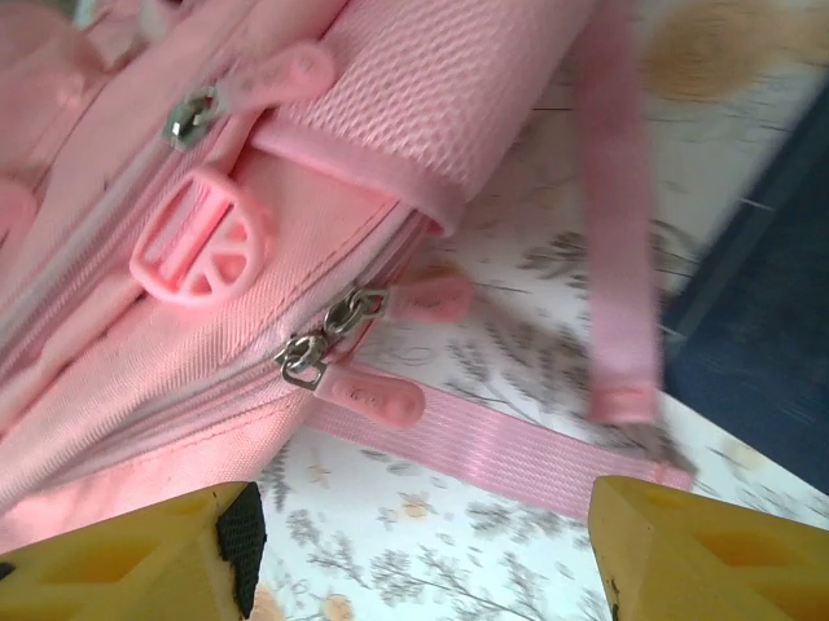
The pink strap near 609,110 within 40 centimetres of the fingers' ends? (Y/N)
Y
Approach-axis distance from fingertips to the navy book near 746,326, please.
7.3 centimetres
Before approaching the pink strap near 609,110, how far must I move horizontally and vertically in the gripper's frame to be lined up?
right: 7.7 centimetres and up: 5.9 centimetres
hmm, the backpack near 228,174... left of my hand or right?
left
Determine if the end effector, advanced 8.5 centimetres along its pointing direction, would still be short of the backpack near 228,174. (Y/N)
N
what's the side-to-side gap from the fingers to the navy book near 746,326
right: 10.4 centimetres
